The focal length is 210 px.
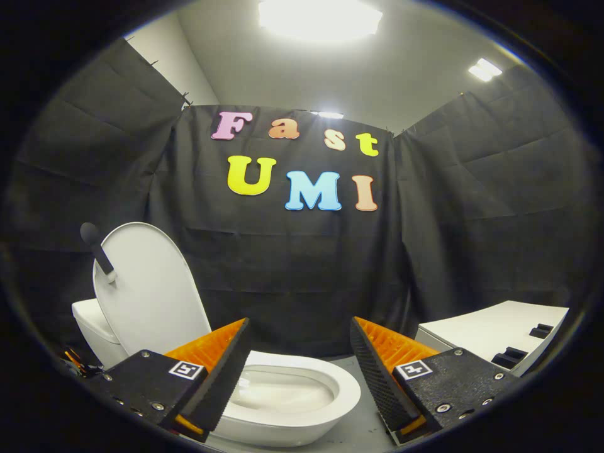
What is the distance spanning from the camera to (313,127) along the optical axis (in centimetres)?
147.9

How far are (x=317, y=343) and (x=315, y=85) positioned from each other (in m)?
3.492

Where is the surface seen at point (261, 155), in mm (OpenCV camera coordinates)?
(-287, -578, 1356)

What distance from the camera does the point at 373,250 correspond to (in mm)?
1304

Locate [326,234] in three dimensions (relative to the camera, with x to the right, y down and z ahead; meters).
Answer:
(0.151, 0.056, 1.280)

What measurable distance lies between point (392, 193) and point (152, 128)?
177.6 cm

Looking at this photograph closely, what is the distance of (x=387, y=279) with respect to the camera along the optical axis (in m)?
1.254

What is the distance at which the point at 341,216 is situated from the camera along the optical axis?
1.327m

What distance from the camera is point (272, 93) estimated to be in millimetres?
2618

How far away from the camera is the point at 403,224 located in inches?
48.90

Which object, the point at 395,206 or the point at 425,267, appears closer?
the point at 425,267

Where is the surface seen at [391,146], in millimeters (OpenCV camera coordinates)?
(748, -781, 1509)

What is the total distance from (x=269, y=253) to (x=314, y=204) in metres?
0.456

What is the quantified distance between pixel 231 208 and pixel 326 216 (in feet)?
1.973

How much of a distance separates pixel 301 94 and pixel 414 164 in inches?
94.60

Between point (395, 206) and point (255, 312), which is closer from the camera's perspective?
point (255, 312)

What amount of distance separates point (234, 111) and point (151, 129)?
2.329 feet

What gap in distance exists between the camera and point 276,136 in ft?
4.653

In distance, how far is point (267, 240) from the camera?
121.7cm

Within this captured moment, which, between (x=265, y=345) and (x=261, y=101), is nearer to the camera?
(x=265, y=345)

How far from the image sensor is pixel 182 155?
3.763ft
